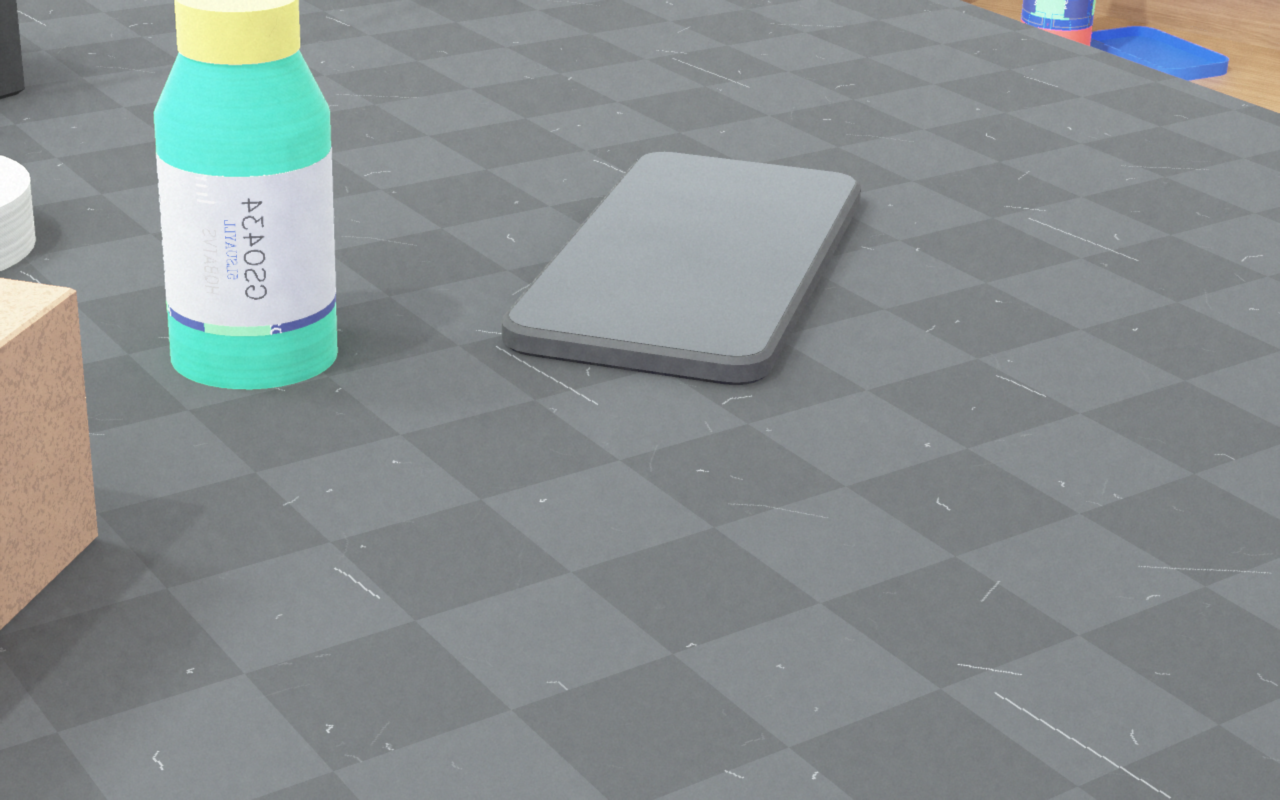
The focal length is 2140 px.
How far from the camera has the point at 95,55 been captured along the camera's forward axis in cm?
80.6

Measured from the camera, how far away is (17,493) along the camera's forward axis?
1.448 ft

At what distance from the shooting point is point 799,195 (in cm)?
67.0

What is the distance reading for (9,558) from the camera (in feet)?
1.450

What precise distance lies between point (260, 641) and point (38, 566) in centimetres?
5.2

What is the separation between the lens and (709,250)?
0.626 metres

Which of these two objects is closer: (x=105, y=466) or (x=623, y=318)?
(x=105, y=466)

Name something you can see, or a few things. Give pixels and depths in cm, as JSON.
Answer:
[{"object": "bottle", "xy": [246, 199], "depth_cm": 52.8}]

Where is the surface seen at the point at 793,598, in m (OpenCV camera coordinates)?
(0.033, 0.043, 0.466)

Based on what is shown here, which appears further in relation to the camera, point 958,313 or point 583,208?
point 583,208

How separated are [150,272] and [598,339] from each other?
0.465ft

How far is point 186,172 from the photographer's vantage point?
528mm

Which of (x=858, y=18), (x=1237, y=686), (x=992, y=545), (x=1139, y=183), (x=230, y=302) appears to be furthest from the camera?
(x=858, y=18)

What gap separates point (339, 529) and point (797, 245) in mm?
200

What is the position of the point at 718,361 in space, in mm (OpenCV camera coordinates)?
(21, -10, 559)

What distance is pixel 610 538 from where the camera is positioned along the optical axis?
487mm

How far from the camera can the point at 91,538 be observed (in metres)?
0.476

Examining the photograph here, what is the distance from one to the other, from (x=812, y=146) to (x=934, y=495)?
0.253 m
